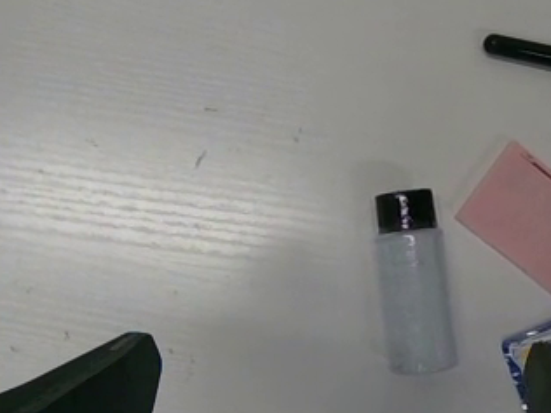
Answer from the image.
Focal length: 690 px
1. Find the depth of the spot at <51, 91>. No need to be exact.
36 cm.
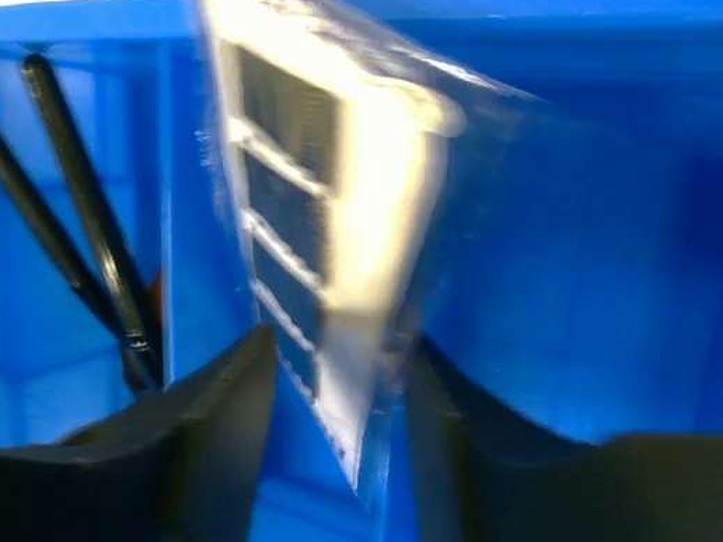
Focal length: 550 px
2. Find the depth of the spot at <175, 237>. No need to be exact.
18 cm.
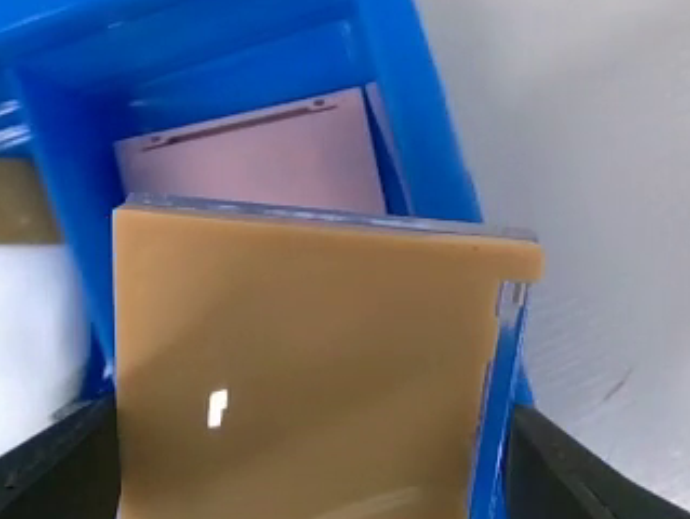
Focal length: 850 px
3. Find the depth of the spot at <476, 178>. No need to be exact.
26 cm.
